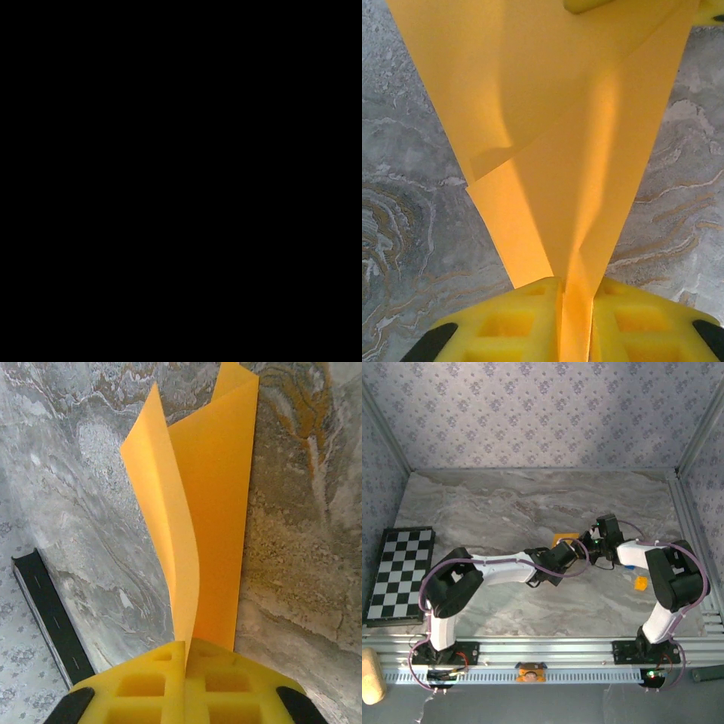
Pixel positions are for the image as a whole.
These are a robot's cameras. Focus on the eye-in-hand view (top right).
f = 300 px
The gap from the gripper tips to the sheet at (549, 134) is around 2.1 inches.
